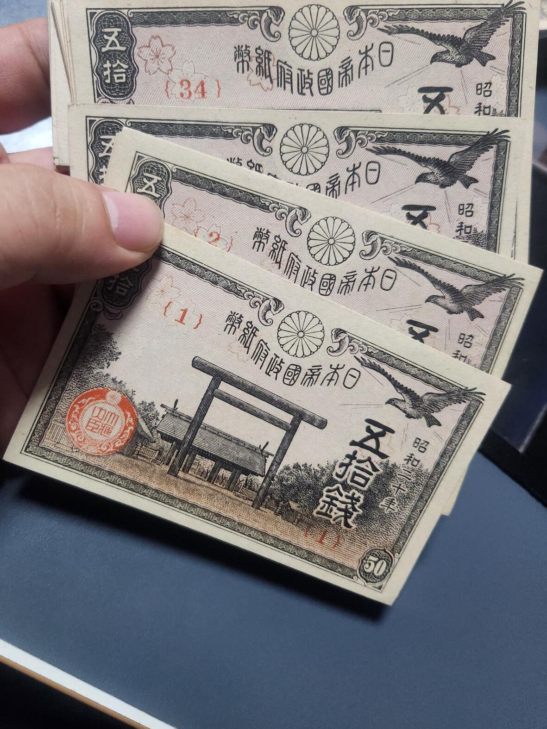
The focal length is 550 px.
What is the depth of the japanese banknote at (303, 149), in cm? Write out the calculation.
Endpoints: (67, 109), (530, 196)
Real size ≈ 11.2 cm
Size in pixels = √((530 - 67)² + (196 - 109)²) = 471 px
Distance = focal length · real size / size in pixels = 550 · 11.2 / 471 = 13.1 cm
